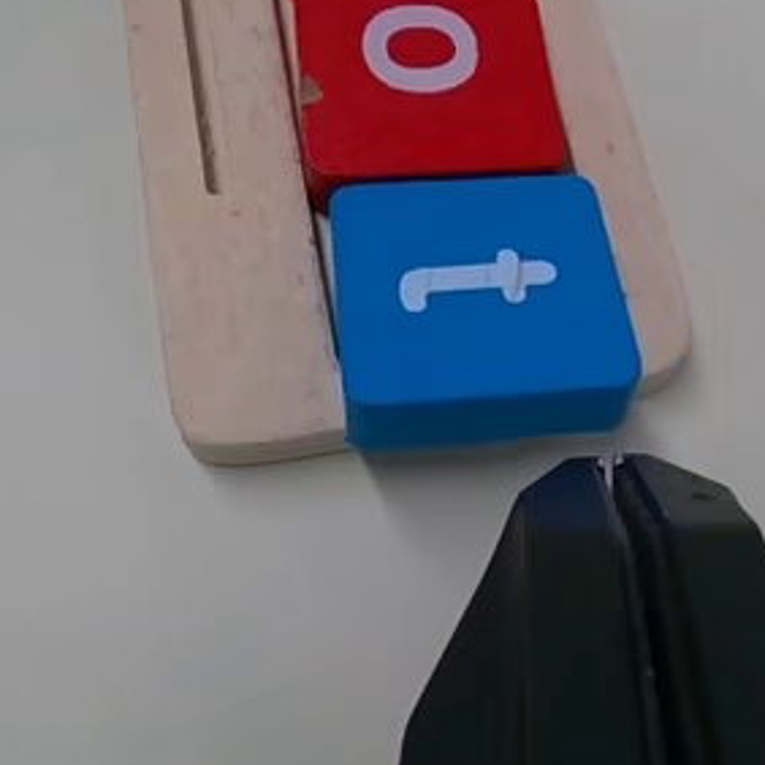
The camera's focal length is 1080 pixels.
Q1. Width across the blue block at (484, 326), please.
A1. To grasp the blue block at (484, 326), the gripper must open about 0.033 metres.

Q2. What's the distance to the blue block at (484, 326) from the camera position?
A2. The camera sees the blue block at (484, 326) at a depth of 0.122 metres.

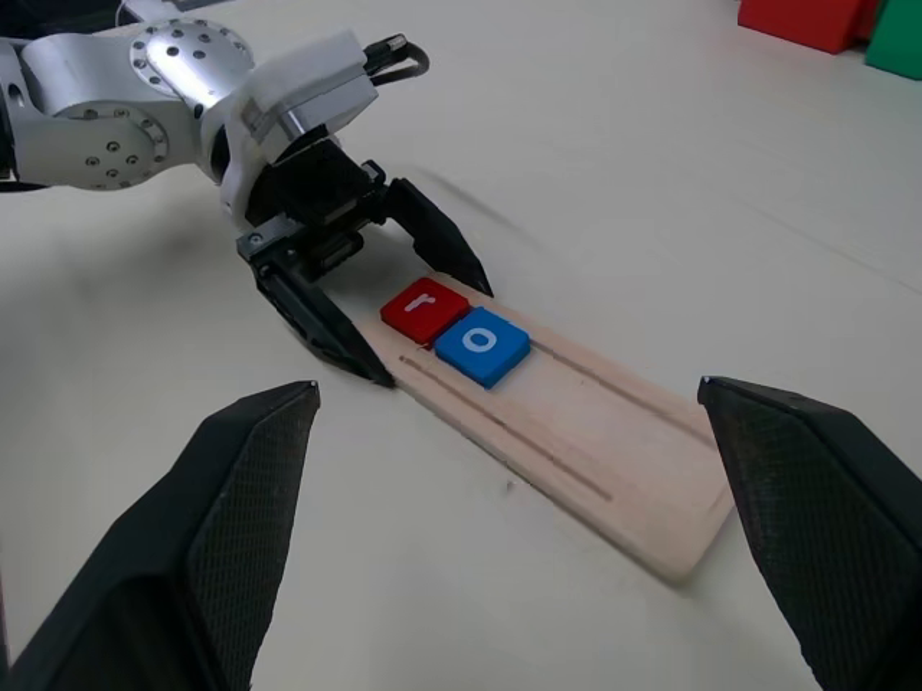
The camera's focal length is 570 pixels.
Q3. What's the distance to the wooden tray from the camera position?
A3. The camera sees the wooden tray at a depth of 0.219 metres.

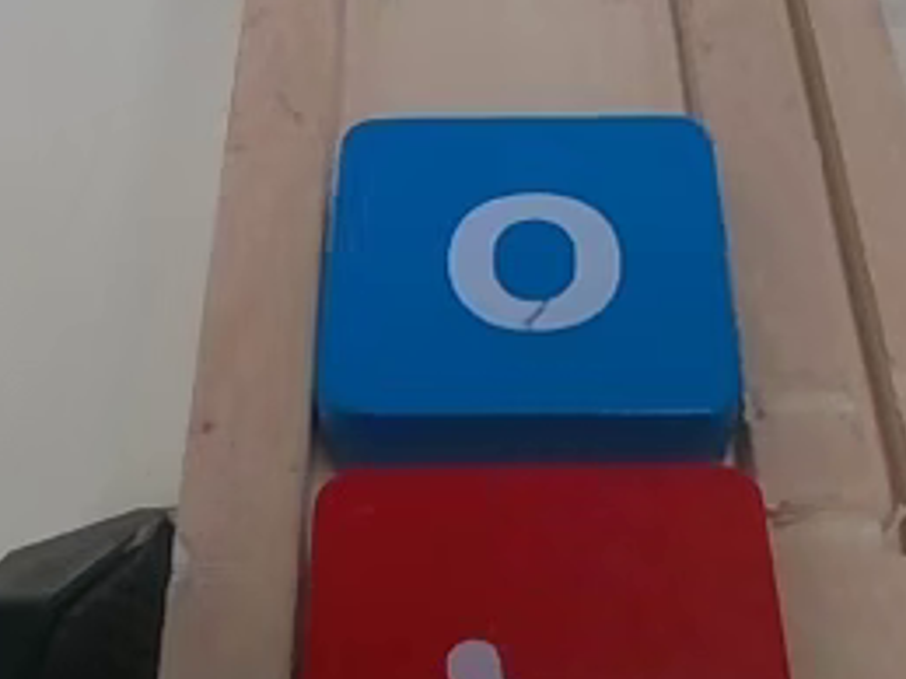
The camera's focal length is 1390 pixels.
Q4. What's the distance to the blue block from the camera position?
A4. The camera sees the blue block at a depth of 0.102 metres.

